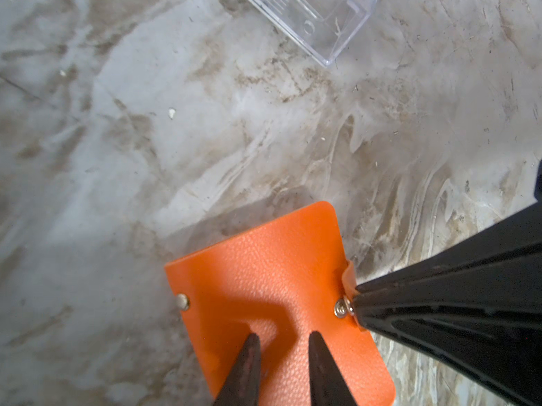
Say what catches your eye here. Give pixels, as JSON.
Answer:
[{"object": "clear rack", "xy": [318, 22]}]

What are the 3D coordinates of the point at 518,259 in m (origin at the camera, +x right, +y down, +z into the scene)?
(0.075, 0.016, 0.066)

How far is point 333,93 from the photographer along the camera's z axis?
138 millimetres

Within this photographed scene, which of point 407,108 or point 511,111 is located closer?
point 407,108

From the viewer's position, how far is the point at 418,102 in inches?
6.54

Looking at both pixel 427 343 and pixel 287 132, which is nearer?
pixel 427 343

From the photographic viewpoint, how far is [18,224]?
8.3 centimetres

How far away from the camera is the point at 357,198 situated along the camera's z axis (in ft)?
0.448

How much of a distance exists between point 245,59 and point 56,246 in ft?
0.351

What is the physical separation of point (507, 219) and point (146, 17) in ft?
0.518

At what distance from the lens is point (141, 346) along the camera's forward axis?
0.091 m

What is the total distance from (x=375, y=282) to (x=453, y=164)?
0.453 feet

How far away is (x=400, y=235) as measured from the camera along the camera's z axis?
147 mm

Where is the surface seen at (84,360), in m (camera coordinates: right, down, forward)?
(-0.066, 0.053, 0.084)

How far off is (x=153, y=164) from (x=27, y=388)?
82 mm

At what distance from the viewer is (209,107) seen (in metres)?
0.110

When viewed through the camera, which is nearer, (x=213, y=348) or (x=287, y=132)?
(x=213, y=348)

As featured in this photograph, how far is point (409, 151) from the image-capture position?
0.158m
